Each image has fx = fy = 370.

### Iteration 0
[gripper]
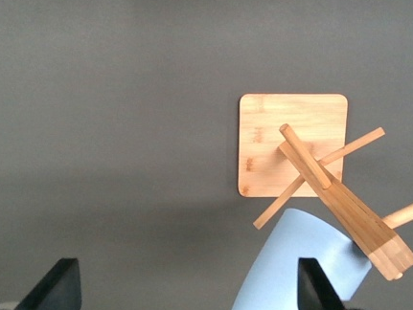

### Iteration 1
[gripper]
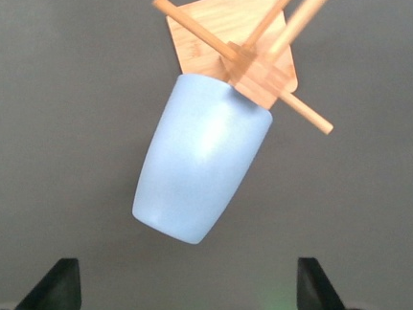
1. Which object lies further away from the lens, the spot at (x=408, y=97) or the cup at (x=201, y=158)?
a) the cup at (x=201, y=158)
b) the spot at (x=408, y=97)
b
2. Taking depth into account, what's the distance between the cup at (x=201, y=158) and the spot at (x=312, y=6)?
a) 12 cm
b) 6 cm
a
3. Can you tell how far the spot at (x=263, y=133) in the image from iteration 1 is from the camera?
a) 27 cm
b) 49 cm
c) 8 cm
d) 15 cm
a
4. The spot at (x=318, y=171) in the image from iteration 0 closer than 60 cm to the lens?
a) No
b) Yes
b
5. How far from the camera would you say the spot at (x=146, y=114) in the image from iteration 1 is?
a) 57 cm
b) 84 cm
a
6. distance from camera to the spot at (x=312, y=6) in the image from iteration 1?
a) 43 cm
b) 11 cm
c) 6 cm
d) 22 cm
d
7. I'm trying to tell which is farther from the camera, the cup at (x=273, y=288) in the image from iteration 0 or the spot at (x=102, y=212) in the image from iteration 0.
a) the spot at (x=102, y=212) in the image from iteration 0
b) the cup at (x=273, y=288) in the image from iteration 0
a
